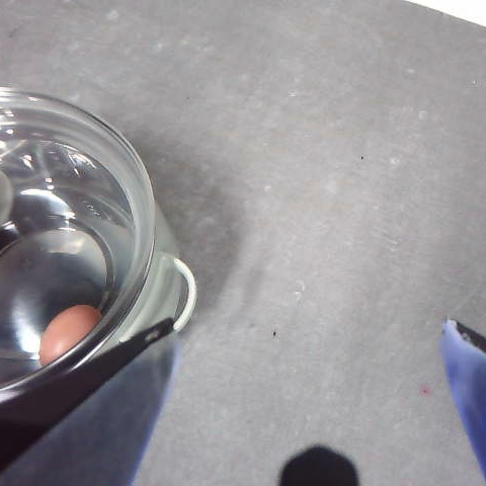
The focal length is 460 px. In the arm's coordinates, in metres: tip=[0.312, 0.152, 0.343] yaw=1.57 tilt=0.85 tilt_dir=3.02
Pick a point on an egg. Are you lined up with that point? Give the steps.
Egg: pixel (71, 326)
Where the gripper would land if lowered straight down: (258, 427)
Offset right in the picture ≈ -0.156 m
Offset up in the picture ≈ 0.066 m
Picture right, in the arm's axes = (cos(yaw), sin(yaw)) = (cos(1.57), sin(1.57)) = (0.001, 1.000)
Picture up, in the arm's axes = (-sin(yaw), cos(yaw)) = (-1.000, 0.001)
Move = offset right × picture right + offset up × picture up = -0.156 × (0.001, 1.000) + 0.066 × (-1.000, 0.001) = (-0.066, -0.156) m
Target = tip + move = (0.312, 0.152) + (-0.066, -0.156) = (0.246, -0.004) m
Distance to move = √((-0.066)² + (-0.156)²) = 0.169 m
Lined up (within 0.02 m)? 0.169 ≥ 0.02, so no
